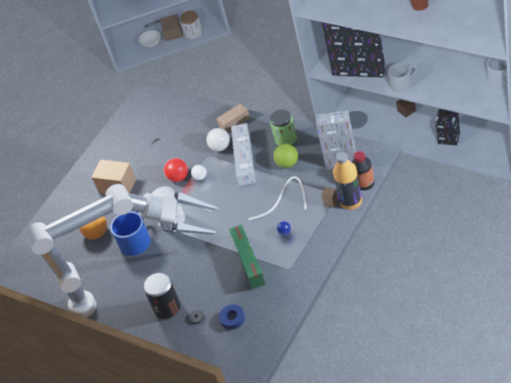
Does the bottle at pixel (x=363, y=171) lie farther from the camera than the point at (x=44, y=190)? Answer in JSON.
=> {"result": false}
Does the block at pixel (x=329, y=197) lie farther from the camera than the point at (x=27, y=65)? Answer in JSON.
=> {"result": false}
Does the point at (x=101, y=1) lie farther from the camera than the point at (x=210, y=144)? Answer in JSON.
=> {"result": true}
Where along the depth axis is the box at pixel (x=233, y=117), counting from the camera (feet)? Answer in JSON.
=> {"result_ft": 11.0}
Distance of the point at (x=259, y=280) from the lens (feet)? Answer in JSON.
=> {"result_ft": 9.7}
How far off is the point at (x=145, y=210) from whoever took this picture (feet)? Answer in JSON.
=> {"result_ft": 9.6}
